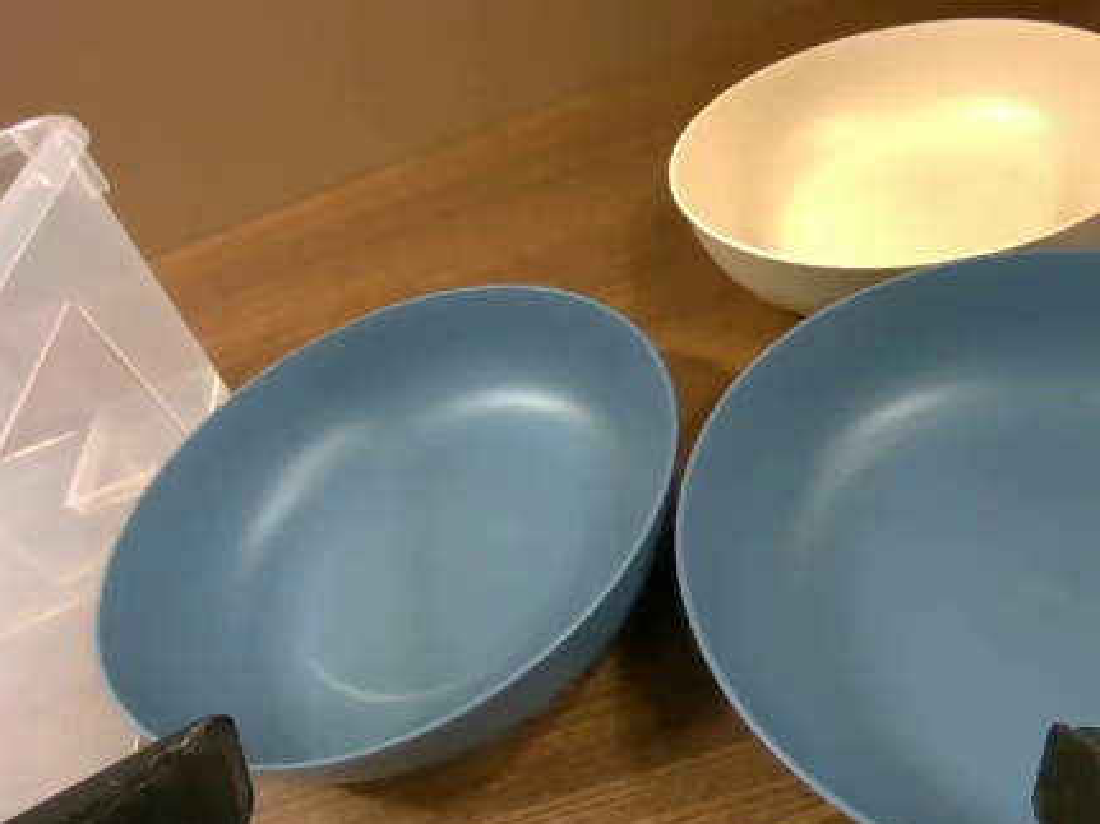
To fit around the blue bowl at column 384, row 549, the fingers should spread 190 mm.
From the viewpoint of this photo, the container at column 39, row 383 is 278 mm away.
